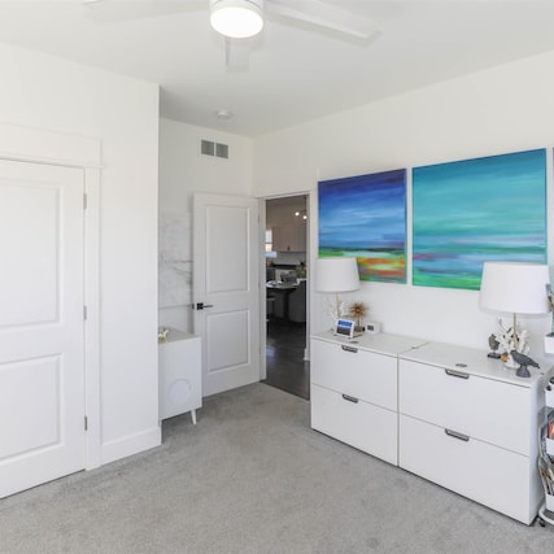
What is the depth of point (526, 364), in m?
2.305
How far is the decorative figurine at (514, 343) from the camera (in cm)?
252.2
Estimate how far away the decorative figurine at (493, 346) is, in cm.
268.9
